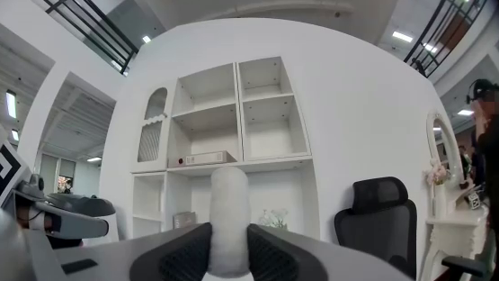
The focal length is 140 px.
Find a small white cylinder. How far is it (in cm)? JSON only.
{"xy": [228, 219], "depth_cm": 10.1}
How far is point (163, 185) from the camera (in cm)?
97.9
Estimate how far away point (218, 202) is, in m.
0.110
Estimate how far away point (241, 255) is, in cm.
9.1
